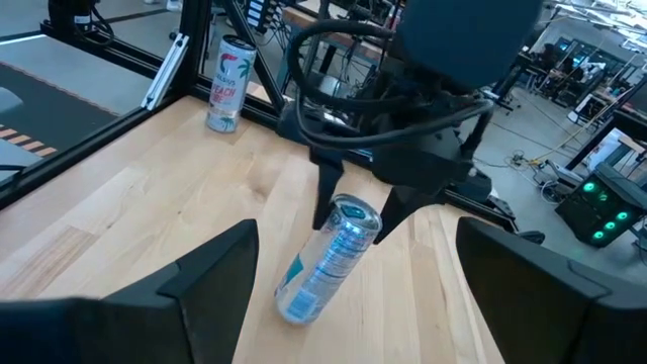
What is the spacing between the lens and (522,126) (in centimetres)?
472.9

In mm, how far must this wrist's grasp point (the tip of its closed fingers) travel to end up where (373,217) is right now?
180

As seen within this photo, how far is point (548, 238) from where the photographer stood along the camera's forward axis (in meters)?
2.73

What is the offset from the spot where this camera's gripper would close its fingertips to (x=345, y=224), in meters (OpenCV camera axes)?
(0.008, 0.017, 0.162)

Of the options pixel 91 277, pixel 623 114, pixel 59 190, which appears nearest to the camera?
pixel 91 277

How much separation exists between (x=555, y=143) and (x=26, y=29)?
221.86 inches

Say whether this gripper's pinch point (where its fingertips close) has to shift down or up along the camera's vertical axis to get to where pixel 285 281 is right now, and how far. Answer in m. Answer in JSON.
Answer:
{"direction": "down", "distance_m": 0.081}

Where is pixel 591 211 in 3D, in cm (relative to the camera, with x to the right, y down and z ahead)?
(243.5, 27.7, 294.6)

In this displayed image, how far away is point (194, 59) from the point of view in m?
0.61

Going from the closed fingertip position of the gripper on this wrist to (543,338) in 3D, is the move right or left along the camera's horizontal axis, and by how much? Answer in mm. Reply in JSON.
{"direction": "right", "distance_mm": 37}

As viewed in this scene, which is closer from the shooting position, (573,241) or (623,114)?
(573,241)

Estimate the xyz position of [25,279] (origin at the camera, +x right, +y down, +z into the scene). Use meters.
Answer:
(-0.256, 0.085, 0.283)

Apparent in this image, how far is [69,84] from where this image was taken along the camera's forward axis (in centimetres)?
177.4

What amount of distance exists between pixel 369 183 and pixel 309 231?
21.0 centimetres

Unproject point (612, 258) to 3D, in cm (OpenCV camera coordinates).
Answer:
(253.1, 67.3, 285.0)

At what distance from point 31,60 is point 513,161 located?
172.36 inches

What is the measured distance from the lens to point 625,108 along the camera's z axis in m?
3.41

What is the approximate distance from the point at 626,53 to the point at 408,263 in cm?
556.6

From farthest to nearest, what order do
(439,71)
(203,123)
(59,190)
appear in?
(203,123) → (59,190) → (439,71)

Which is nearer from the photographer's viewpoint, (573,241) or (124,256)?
(124,256)

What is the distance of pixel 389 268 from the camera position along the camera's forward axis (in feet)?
1.53

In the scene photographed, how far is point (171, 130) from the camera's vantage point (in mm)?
531

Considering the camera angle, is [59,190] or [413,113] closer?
[413,113]

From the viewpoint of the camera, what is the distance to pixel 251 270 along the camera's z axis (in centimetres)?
10.0

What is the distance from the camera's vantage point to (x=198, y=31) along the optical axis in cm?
58.4

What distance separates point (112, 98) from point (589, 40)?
5.65m

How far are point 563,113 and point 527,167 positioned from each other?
154.6cm
